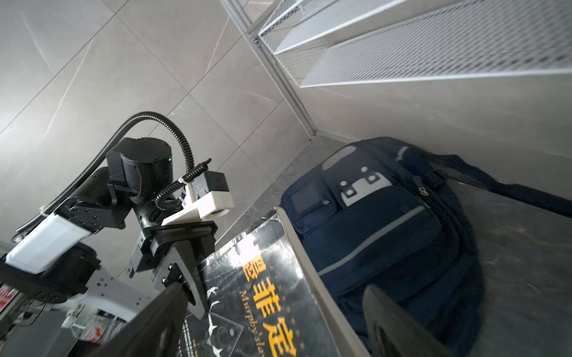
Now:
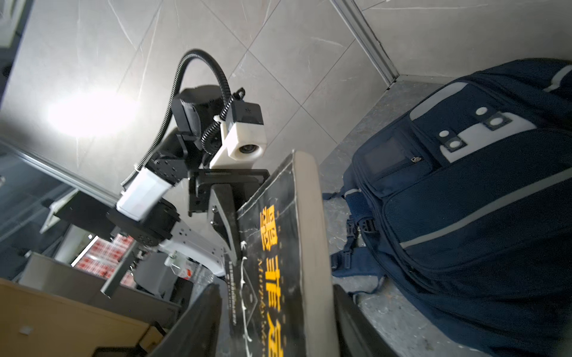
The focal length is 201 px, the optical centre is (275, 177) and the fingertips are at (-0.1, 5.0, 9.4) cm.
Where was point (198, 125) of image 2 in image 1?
[138, 179]
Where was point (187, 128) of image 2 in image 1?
[122, 179]
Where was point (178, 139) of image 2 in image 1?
[107, 188]
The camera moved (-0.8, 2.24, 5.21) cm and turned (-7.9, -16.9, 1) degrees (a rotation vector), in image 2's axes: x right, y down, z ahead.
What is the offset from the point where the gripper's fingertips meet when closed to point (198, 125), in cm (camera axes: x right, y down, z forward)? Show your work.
Match in image 1: (138, 179)
Lens distortion: small, but non-square pixels can throw off triangulation
Depth ~ 24.9 cm
Right of the camera ~ -9.5 cm
Down from the camera ~ -6.2 cm
From the fingertips = (right, down, depth) - fingertips = (-9.5, -6.2, 24.9) - (-0.1, 5.0, 9.4) = (-9.4, -11.2, 15.5) cm
Is that point where the fingertips would close? no
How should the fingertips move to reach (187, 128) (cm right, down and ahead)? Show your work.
Match in image 1: (122, 179)
Lens distortion: small, but non-square pixels can throw off triangulation
Depth ~ 26.4 cm
Right of the camera ~ -11.5 cm
Down from the camera ~ -6.2 cm
From the fingertips = (right, down, depth) - fingertips = (-11.5, -6.2, 26.4) - (-0.1, 5.0, 9.4) = (-11.4, -11.2, 17.0) cm
Is that point where the fingertips would close? no
